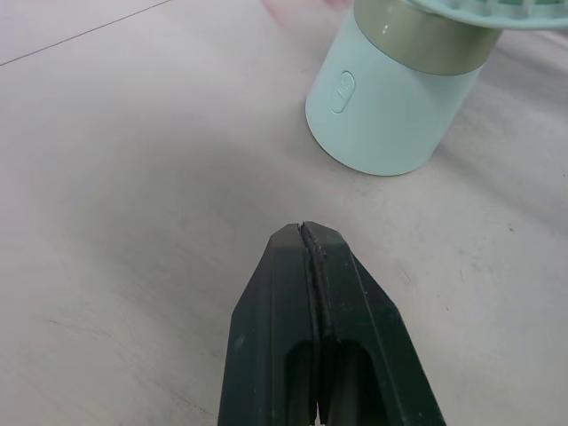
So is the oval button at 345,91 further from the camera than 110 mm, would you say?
yes
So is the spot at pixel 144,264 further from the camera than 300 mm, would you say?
no
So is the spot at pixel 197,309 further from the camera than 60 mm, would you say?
yes
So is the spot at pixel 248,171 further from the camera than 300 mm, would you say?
no
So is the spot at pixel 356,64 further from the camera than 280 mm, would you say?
no
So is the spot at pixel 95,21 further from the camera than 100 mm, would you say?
yes
